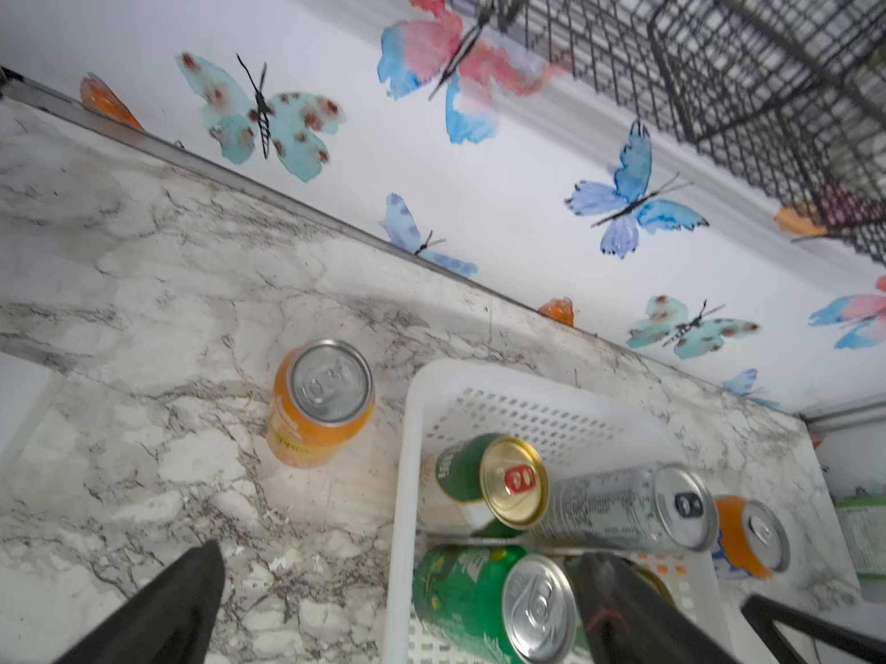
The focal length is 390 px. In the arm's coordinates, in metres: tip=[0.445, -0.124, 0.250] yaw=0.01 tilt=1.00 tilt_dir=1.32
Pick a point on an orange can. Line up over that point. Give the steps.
Orange can: pixel (322, 404)
Spot straight below the gripper: (281, 565)
Offset right in the picture ≈ 0.000 m
Offset up in the picture ≈ 0.080 m
Picture right, in the arm's axes = (cos(yaw), sin(yaw)) = (cos(0.01), sin(0.01)) = (1.000, 0.010)
Picture up, in the arm's axes = (-sin(yaw), cos(yaw)) = (-0.010, 1.000)
Move = offset right × picture right + offset up × picture up = 0.000 × (1.000, 0.010) + 0.080 × (-0.010, 1.000) = (-0.001, 0.080) m
New position = tip + move = (0.445, -0.124) + (-0.001, 0.080) = (0.444, -0.044) m
Distance to move = √((-0.001)² + 0.080²) = 0.080 m
Lined up already (within 0.02 m)? 0.080 ≥ 0.02, so no
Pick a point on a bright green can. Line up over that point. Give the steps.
Bright green can: pixel (491, 605)
Spot straight below the gripper: (281, 565)
Offset right in the picture ≈ 0.107 m
Offset up in the picture ≈ -0.020 m
Picture right, in the arm's axes = (cos(yaw), sin(yaw)) = (cos(0.01), sin(0.01)) = (1.000, 0.010)
Picture up, in the arm's axes = (-sin(yaw), cos(yaw)) = (-0.010, 1.000)
Move = offset right × picture right + offset up × picture up = 0.107 × (1.000, 0.010) + (-0.020) × (-0.010, 1.000) = (0.107, -0.019) m
New position = tip + move = (0.445, -0.124) + (0.107, -0.019) = (0.552, -0.143) m
Distance to move = √(0.107² + (-0.019)²) = 0.109 m
Lined up already (within 0.02 m)? 0.109 ≥ 0.02, so no
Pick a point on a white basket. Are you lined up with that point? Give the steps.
White basket: pixel (406, 475)
Spot straight below the gripper: (281, 565)
Offset right in the picture ≈ 0.057 m
Offset up in the picture ≈ 0.046 m
Picture right, in the arm's axes = (cos(yaw), sin(yaw)) = (cos(0.01), sin(0.01)) = (1.000, 0.010)
Picture up, in the arm's axes = (-sin(yaw), cos(yaw)) = (-0.010, 1.000)
Move = offset right × picture right + offset up × picture up = 0.057 × (1.000, 0.010) + 0.046 × (-0.010, 1.000) = (0.057, 0.047) m
New position = tip + move = (0.445, -0.124) + (0.057, 0.047) = (0.502, -0.077) m
Distance to move = √(0.057² + 0.047²) = 0.074 m
Lined up (within 0.02 m)? 0.074 ≥ 0.02, so no
